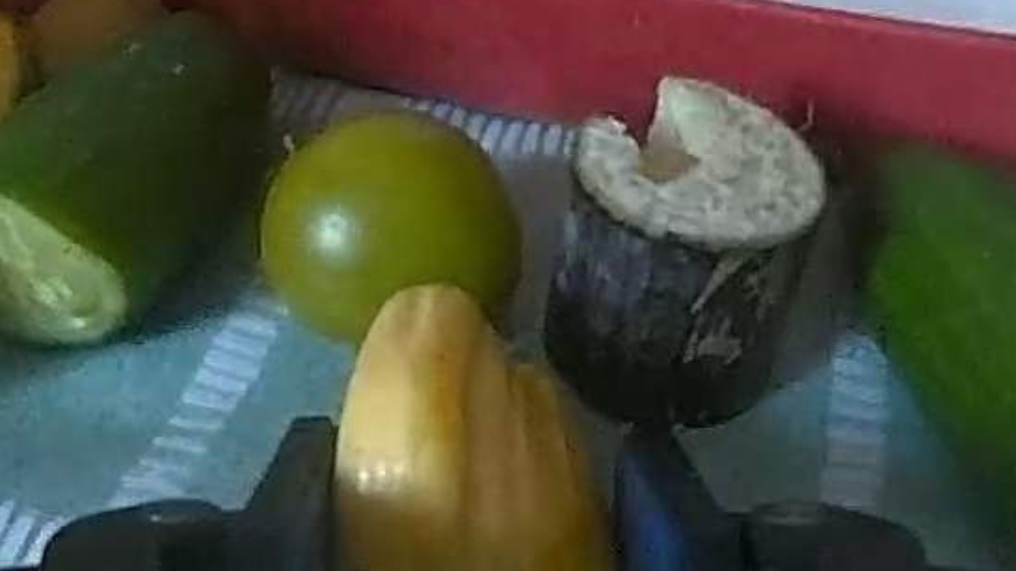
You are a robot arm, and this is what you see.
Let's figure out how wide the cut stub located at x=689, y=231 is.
32 millimeters
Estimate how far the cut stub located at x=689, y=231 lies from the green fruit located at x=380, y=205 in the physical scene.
42 millimeters
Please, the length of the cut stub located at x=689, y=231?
48 millimeters
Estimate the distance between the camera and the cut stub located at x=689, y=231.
172 millimeters
